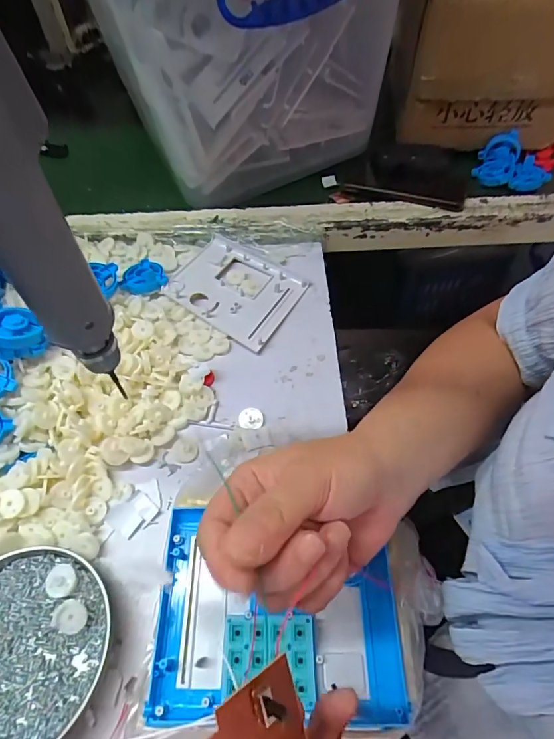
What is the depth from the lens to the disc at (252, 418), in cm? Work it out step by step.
Edges: (238, 419), (264, 419)
Physical size across the view ~ 2.6 cm
Apparent size = 264 - 238 = 26 px
Focal length ~ 420 px
Distance = focal length * physical size / apparent size = 420 * 2.6 / 26 = 42.0 cm
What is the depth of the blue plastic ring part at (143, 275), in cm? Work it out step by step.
Edges: (119, 282), (167, 282)
Physical size across the view ~ 5.8 cm
Apparent size = 167 - 119 = 48 px
Distance = focal length * physical size / apparent size = 420 * 5.8 / 48 = 50.8 cm
